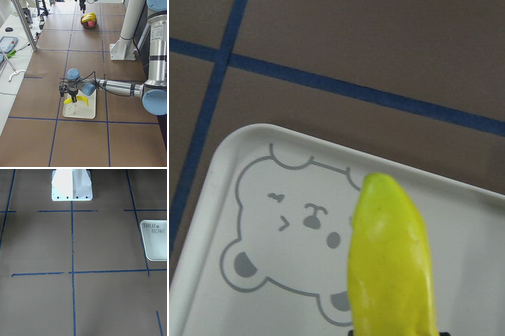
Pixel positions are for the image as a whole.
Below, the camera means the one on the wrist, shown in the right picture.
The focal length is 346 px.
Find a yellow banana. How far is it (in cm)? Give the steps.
Position in the image: (390, 269)
Edges: (348, 265), (431, 255)
Span in pixels = sqrt((431 - 348)^2 + (265 - 255)^2) = 84 px
Physical span ≈ 3.4 cm
Depth = focal length * physical span / span in pixels = 346 * 3.4 / 84 = 14.0 cm
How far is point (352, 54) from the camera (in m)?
0.24
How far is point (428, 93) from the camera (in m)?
0.23
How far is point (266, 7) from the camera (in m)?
0.25
